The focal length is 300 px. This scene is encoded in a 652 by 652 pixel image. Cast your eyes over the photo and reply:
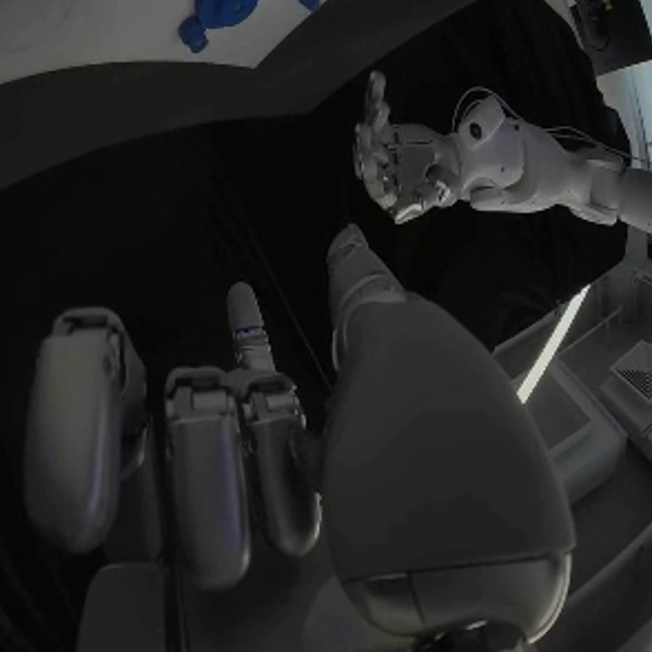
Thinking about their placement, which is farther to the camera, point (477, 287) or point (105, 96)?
point (477, 287)

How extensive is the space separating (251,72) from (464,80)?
932 mm

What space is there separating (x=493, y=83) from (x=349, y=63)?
0.771 metres

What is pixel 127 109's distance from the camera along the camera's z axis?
23.8 cm

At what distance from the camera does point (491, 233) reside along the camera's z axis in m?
1.046

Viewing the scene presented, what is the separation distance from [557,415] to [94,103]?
2.867 m

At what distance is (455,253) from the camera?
1.042 meters

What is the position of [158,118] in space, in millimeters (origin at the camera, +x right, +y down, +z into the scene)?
(-207, -207, 304)

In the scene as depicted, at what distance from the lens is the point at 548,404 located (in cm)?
208.1

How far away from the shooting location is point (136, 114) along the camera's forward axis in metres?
0.259

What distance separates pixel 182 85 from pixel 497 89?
47.19 inches

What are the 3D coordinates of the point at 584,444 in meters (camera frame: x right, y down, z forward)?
(2.026, 0.726, 1.745)

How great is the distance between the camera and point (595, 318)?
246.0 centimetres

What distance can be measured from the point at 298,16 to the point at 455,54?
91.9 centimetres

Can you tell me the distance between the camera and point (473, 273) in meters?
1.091

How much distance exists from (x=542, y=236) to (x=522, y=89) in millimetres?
509

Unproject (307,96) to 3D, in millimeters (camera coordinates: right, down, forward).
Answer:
(-46, -448, 649)

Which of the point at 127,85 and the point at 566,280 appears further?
the point at 566,280

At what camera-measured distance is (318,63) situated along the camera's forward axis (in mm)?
470

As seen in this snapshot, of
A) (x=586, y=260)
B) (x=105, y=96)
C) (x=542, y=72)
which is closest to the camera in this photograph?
(x=105, y=96)

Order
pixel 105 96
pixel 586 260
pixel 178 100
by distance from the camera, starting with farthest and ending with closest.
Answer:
pixel 586 260 → pixel 178 100 → pixel 105 96

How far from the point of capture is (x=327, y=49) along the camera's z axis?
42.8cm

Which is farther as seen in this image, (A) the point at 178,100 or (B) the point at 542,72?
(B) the point at 542,72
